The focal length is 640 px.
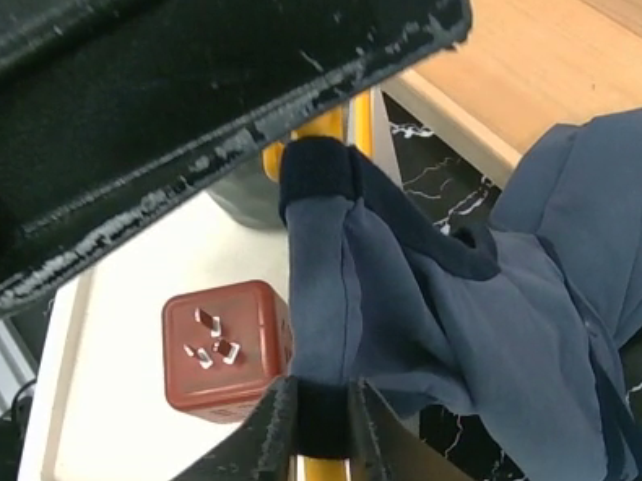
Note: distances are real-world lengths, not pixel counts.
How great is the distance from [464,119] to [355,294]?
49.7 centimetres

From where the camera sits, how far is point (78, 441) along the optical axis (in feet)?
1.155

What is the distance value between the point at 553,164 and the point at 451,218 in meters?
0.110

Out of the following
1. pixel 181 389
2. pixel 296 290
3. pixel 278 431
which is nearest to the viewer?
pixel 278 431

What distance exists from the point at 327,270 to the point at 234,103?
3.00 inches

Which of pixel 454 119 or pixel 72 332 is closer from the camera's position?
pixel 72 332

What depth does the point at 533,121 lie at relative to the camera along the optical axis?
0.654 meters

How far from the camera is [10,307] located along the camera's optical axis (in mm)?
83

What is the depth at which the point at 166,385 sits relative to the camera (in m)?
0.290

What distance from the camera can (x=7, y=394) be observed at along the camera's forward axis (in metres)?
0.658

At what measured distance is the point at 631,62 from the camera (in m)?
0.659

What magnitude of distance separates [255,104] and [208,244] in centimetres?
31.3

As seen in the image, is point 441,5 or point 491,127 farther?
point 491,127

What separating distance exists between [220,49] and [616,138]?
21.11 inches

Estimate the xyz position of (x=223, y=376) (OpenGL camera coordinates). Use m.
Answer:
(-0.044, -0.062, -0.286)

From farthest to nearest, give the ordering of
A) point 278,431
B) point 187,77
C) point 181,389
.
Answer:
point 181,389
point 278,431
point 187,77

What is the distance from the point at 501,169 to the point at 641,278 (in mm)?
172

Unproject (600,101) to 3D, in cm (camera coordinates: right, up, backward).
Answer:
(28.0, 13.8, -64.7)

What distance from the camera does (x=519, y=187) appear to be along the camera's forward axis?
1.890ft

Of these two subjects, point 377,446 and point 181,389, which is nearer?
point 377,446

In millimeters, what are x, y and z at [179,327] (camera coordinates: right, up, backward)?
(-67, -41, -299)

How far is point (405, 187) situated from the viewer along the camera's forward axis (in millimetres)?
662

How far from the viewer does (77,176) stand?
8.7 cm
